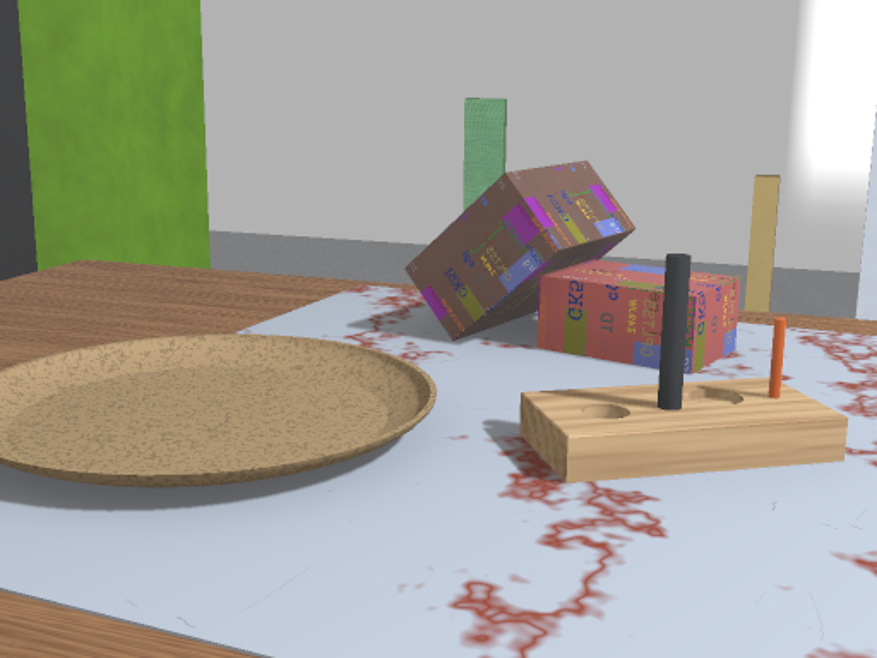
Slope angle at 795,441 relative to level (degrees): 90 deg
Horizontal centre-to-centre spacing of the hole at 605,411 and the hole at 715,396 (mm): 50 mm
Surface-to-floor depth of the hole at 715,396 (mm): 4 mm
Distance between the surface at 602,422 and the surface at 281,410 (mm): 135 mm
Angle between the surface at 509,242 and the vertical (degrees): 0 deg
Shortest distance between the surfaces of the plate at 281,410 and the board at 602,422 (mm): 33 mm
